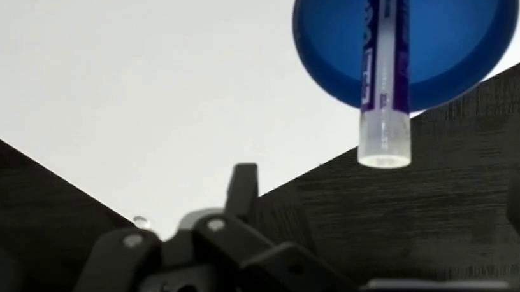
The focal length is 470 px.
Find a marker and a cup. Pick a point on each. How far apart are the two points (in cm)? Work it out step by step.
Marker: at (386, 48), depth ≈ 17.3 cm
Cup: at (457, 35), depth ≈ 18.6 cm
Gap in the image plane ≈ 3.2 cm
Depth gap = 18.6 - 17.3 = 1.3 cm
Distance = sqrt(gap in the image plane^2 + depth gap^2) = sqrt(3.2^2 + 1.3^2) = 3.5 cm
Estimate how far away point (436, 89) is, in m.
0.184
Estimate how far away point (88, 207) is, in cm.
144.7
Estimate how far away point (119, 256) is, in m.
0.101
